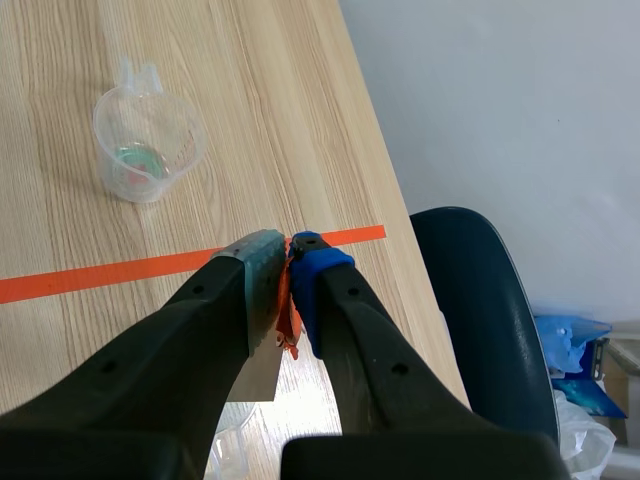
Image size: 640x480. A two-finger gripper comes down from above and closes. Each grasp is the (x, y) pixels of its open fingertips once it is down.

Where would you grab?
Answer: [[81, 114], [125, 132]]

